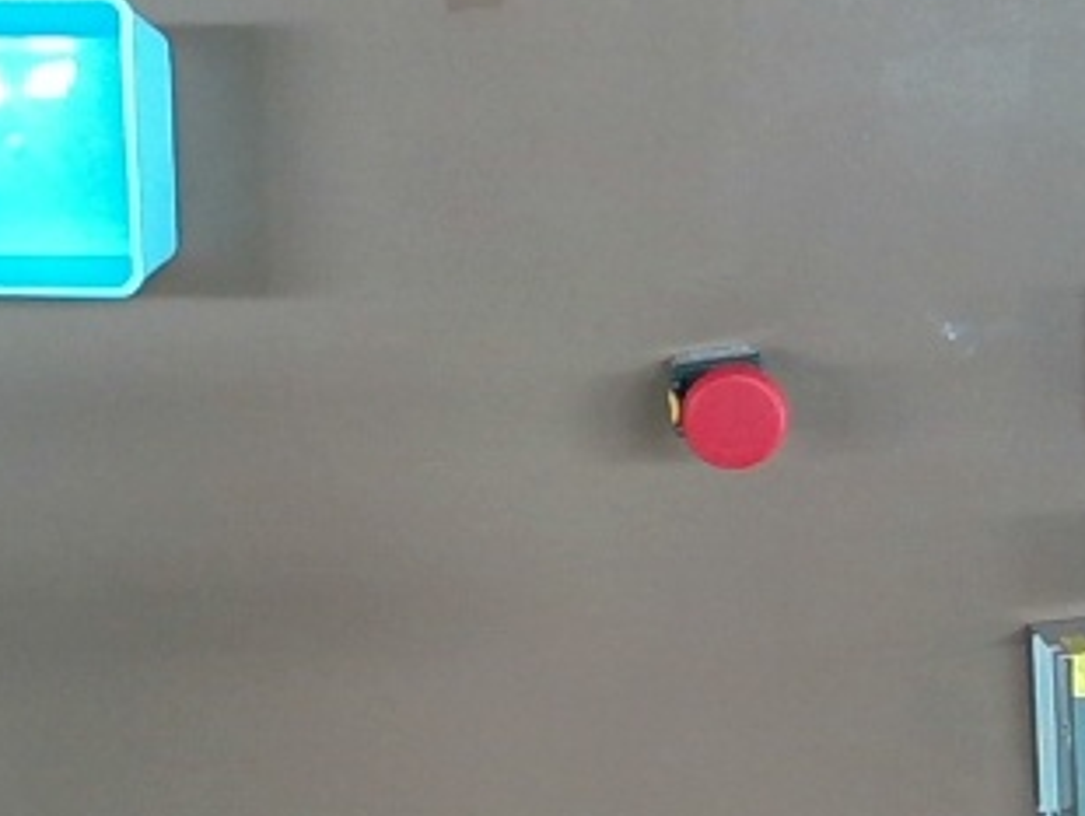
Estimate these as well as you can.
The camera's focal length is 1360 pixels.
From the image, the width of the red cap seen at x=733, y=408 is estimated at 38 mm.
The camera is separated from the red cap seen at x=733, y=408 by 496 mm.
